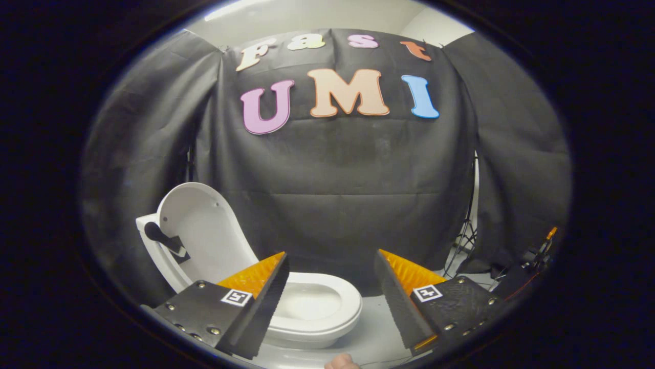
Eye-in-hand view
(1) Tell me how far into the scene the point at 312,223 sits, measured from the camera.
Solution: 76.7 cm, roughly.
(2) How much distance separates the camera from the point at 273,79?
Solution: Close to 69.2 cm.
(3) Tell me how far into the scene the point at 422,181 sits, measured from the camera.
Solution: Estimated at 68.9 cm.
(4) What's the distance to the point at 341,265 from the camera position?
Solution: Approximately 77.8 cm.
(5) Give me the depth of the point at 430,171.
Solution: I'd estimate 68.1 cm.
(6) Estimate the camera's range to the point at 368,312.
Solution: Roughly 62.3 cm from the viewpoint.
